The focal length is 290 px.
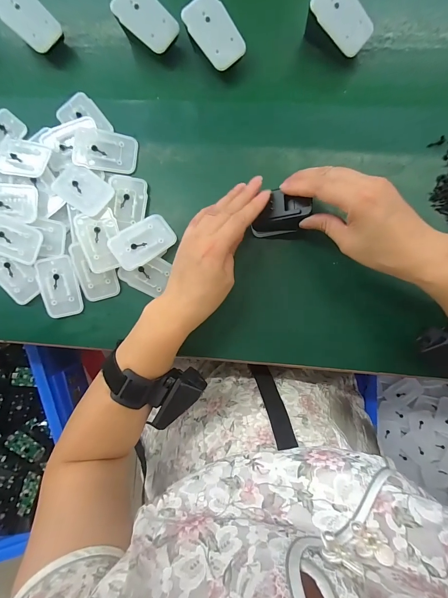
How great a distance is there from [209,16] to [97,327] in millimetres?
357

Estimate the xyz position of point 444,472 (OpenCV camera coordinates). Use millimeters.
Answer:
(427, 335, 555)

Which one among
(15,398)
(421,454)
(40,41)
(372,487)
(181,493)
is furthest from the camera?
(421,454)

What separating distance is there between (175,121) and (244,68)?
3.95 inches

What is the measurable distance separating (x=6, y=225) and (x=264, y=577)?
389 millimetres

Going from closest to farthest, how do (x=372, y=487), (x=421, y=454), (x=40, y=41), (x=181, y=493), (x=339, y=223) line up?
(x=372, y=487) < (x=181, y=493) < (x=339, y=223) < (x=40, y=41) < (x=421, y=454)

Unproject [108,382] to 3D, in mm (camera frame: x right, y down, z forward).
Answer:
(-112, 80, 277)

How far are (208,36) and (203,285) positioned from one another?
0.27 meters

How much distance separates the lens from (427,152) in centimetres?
31.5

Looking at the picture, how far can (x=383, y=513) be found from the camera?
19.7cm

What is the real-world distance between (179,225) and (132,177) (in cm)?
7.5

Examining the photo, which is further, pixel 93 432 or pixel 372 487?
pixel 93 432

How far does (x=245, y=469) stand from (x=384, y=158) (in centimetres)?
34.9

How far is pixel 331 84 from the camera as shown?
32.6 cm

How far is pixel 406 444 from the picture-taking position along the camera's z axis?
566 millimetres

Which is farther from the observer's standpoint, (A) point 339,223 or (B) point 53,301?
(B) point 53,301

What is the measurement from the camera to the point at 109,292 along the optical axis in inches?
13.21

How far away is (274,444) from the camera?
1.026ft

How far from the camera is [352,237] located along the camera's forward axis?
248 mm

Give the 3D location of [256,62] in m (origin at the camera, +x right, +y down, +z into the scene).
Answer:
(0.037, -0.274, 0.332)

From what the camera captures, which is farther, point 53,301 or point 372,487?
point 53,301

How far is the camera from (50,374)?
0.47 m

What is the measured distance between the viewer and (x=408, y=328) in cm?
28.9
